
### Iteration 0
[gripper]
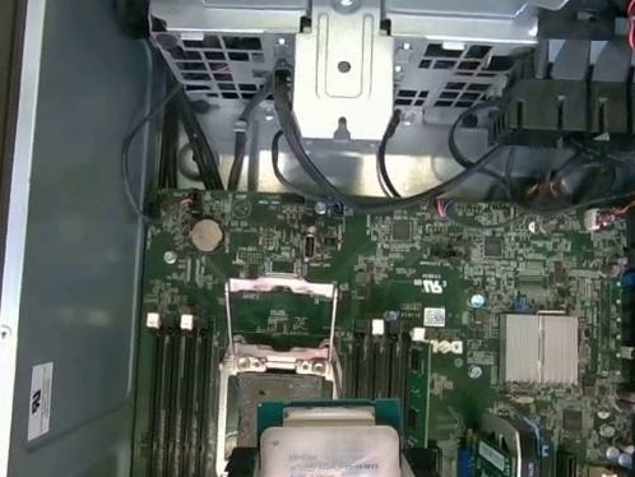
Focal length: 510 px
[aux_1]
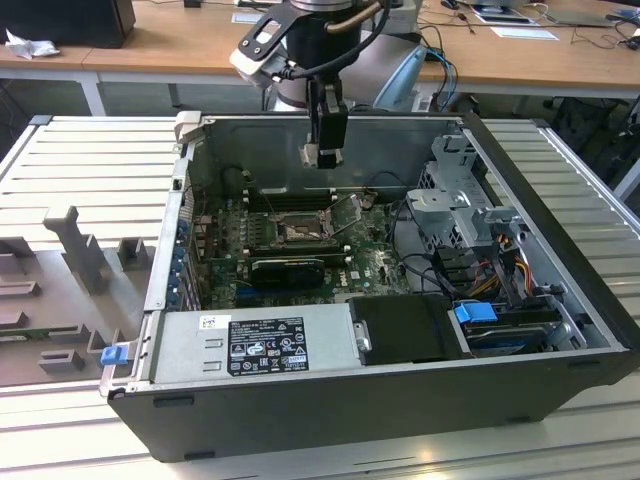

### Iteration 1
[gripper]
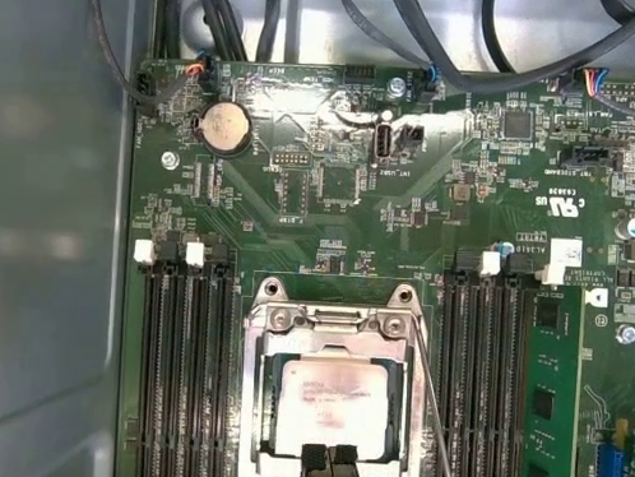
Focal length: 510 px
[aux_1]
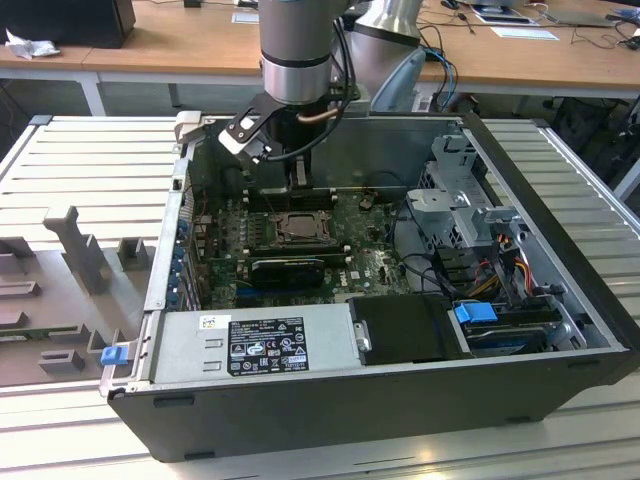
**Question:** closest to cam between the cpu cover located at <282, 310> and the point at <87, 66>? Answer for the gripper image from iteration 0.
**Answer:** The point at <87, 66>.

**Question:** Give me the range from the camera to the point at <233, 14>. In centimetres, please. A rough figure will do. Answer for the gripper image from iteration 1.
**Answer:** Around 24 cm.

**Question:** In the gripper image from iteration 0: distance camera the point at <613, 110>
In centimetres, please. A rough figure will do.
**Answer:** Around 26 cm.

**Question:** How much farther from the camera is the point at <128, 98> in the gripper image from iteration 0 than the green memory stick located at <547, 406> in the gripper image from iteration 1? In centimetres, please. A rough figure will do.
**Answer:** 10 cm.

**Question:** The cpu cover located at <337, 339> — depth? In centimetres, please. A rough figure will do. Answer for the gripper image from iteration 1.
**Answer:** Around 20 cm.

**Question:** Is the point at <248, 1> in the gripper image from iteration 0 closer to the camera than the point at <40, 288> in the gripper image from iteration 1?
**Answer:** No.

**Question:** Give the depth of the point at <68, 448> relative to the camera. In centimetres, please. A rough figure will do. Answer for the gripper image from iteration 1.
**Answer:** Around 17 cm.

